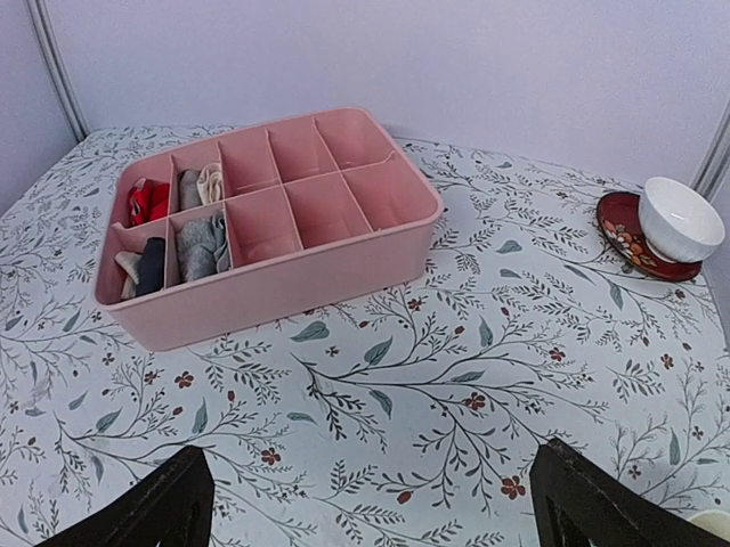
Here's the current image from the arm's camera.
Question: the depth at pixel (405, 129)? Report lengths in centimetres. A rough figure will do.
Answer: It's about 55 cm away.

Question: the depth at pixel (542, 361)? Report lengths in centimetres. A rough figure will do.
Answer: It's about 31 cm away.

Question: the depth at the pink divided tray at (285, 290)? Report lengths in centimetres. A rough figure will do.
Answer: It's about 31 cm away.

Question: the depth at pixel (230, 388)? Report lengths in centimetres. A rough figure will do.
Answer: It's about 30 cm away.

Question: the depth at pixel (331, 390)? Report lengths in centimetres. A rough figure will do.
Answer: It's about 30 cm away.

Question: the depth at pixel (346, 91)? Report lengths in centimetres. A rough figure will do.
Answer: It's about 52 cm away.

